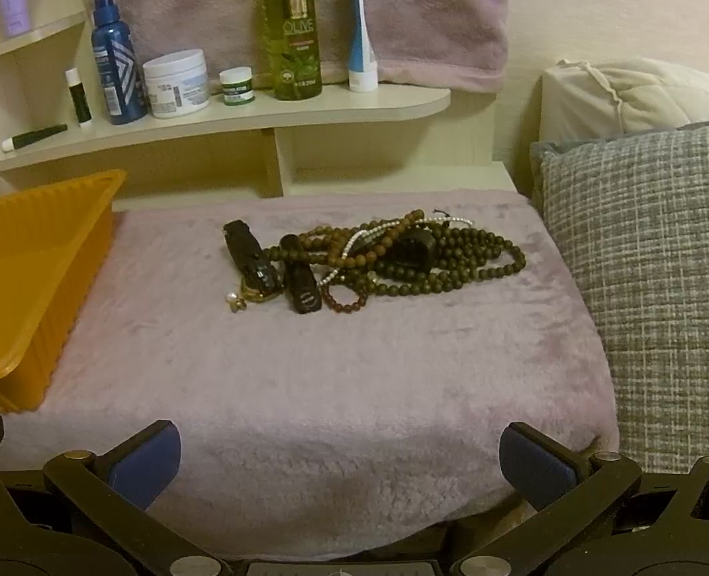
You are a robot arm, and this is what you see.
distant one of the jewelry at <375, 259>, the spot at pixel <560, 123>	The spot at pixel <560, 123>.
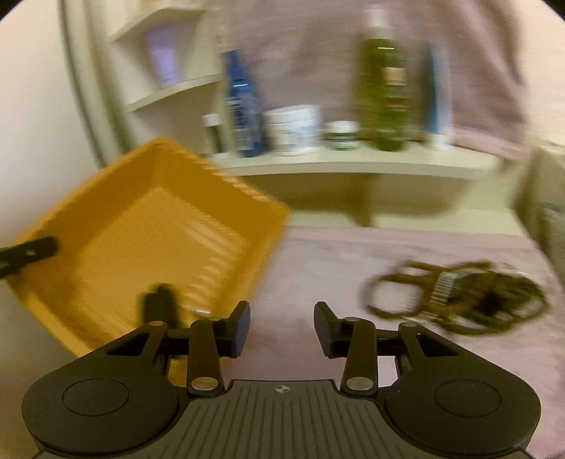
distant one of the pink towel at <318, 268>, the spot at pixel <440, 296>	The pink towel at <318, 268>.
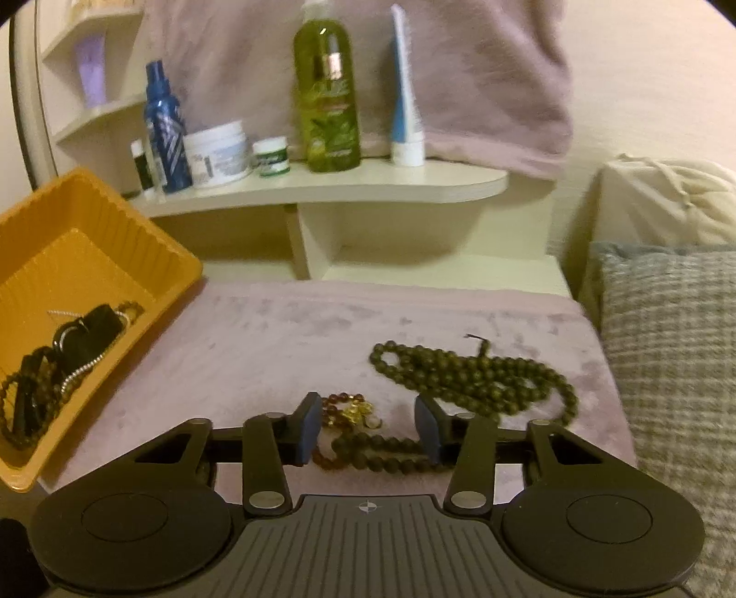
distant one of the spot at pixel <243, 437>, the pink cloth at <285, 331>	The pink cloth at <285, 331>.
